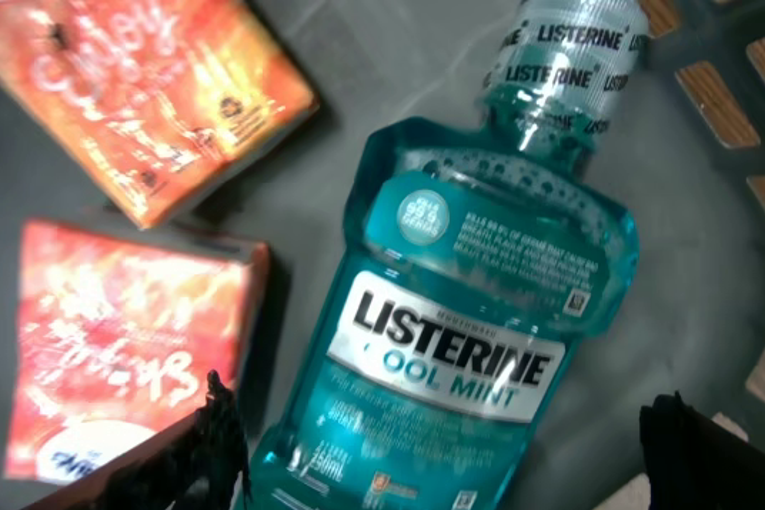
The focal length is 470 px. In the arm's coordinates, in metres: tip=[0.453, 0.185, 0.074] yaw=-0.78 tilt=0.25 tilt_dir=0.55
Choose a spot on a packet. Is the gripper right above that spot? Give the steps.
Packet: pixel (157, 80)
Where the gripper would land: (437, 380)
Offset right in the image ~ -0.062 m
Offset up in the image ~ 0.070 m
Image right, in the arm's axes = (cos(yaw), sin(yaw)) = (cos(-0.78), sin(-0.78)) = (0.711, -0.703)
Image up, in the arm's axes = (-sin(yaw), cos(yaw)) = (0.703, 0.711)
Move = offset right * image right + offset up * image up = -0.062 * (0.711, -0.703) + 0.070 * (0.703, 0.711) = (0.005, 0.093) m
New position = tip + move = (0.453, 0.185) + (0.005, 0.093) = (0.458, 0.278) m
Distance to move = sqrt(0.005**2 + 0.093**2) = 0.093 m
Lined up (within 0.02 m)? 0.093 >= 0.02, so no
